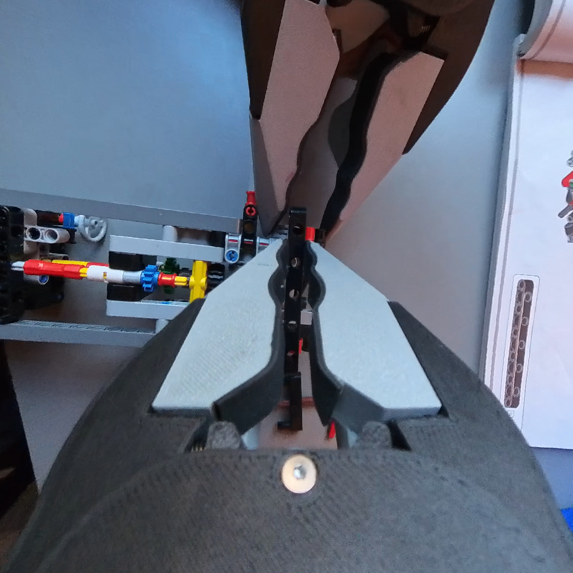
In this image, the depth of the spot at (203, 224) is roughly 0.150 m.
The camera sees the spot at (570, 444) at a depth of 0.200 m.
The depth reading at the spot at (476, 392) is 0.067 m.
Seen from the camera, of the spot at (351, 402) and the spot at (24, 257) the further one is the spot at (24, 257).
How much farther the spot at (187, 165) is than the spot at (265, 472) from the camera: 0.138 m.
